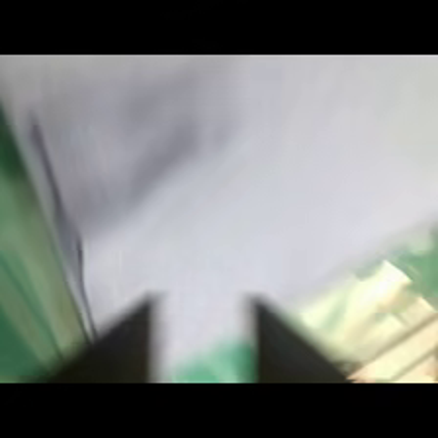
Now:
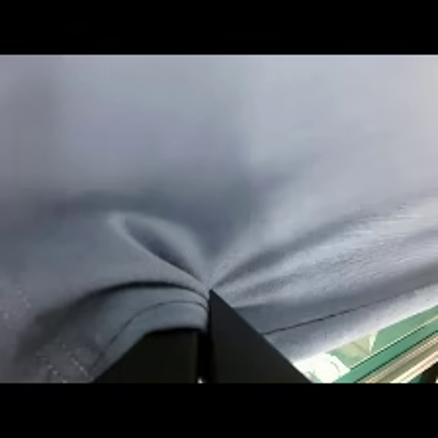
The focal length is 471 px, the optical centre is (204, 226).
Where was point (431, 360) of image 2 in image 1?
out of view
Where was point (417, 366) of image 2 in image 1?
out of view
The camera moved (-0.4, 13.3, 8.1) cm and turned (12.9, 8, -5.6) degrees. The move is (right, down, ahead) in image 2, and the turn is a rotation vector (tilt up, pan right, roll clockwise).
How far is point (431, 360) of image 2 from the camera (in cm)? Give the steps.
Match in image 1: out of view, so can't triangulate
Depth by eye ≈ 51.8 cm
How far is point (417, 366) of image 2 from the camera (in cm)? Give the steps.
Match in image 1: out of view, so can't triangulate
Depth by eye ≈ 50.4 cm
